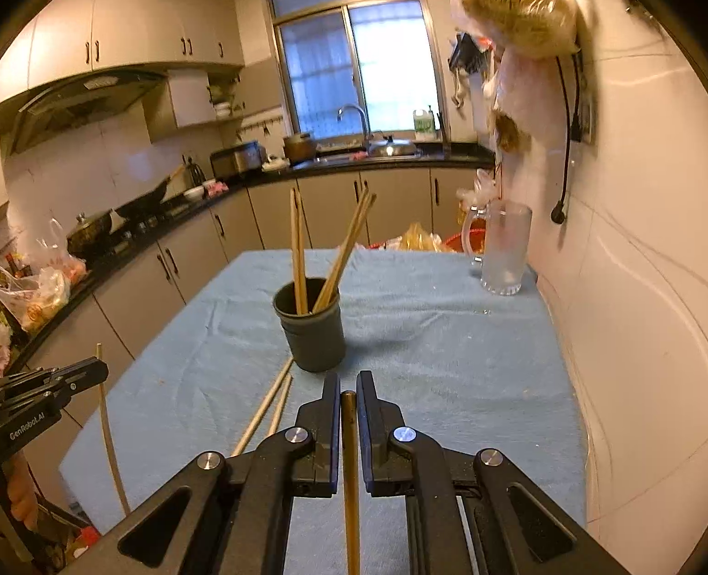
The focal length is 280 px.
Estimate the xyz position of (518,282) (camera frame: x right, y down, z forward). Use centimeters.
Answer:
(29.1, -1.3, 44.0)

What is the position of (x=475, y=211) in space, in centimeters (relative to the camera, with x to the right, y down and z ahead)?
(20.7, -13.3, 44.1)

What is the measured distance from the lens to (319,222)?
1.629m

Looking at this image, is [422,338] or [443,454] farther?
[422,338]

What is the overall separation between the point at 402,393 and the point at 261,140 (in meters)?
2.192

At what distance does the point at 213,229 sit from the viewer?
1355 millimetres

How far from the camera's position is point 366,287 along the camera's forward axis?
1.679ft

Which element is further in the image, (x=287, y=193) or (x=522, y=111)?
(x=287, y=193)

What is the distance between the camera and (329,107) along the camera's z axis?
71.57 inches

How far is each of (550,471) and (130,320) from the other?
1.300 m

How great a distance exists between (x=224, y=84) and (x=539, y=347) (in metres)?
2.463

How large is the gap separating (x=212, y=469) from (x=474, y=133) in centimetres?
200.5

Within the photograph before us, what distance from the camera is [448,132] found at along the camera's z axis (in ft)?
5.214

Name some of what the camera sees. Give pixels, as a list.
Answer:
- glass mug (505, 250)

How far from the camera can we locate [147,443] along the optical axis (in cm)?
26.2

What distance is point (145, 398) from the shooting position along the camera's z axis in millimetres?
328

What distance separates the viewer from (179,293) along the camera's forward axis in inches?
45.06

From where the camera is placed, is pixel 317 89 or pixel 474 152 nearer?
pixel 474 152
